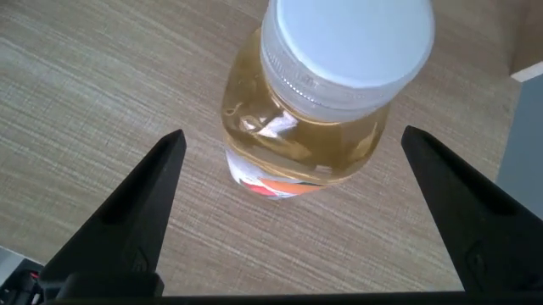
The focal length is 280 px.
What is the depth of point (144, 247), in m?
0.08
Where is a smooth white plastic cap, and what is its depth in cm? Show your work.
Pixel: (361, 41)
Opposite edges: (287, 44), (432, 44)
Size in pixels = 432 - 287 = 145 px
Actual size ~ 3.2 cm
Depth = focal length * actual size / size in pixels = 280 * 3.2 / 145 = 6.2 cm
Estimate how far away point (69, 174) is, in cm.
20.9
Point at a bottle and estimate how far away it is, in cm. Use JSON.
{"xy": [334, 53], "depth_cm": 5.7}
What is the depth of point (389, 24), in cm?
5.9
